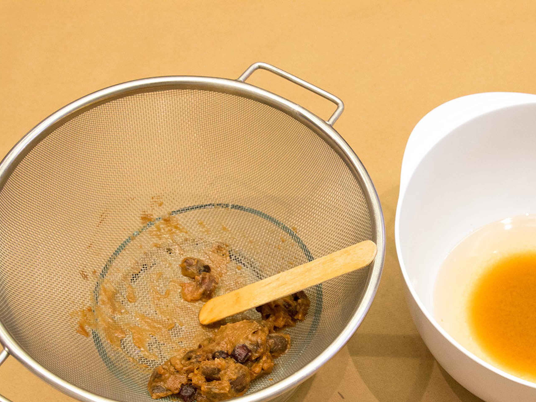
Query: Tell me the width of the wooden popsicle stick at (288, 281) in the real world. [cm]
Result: 1.5 centimetres.
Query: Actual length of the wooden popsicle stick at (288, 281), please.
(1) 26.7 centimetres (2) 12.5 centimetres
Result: 2
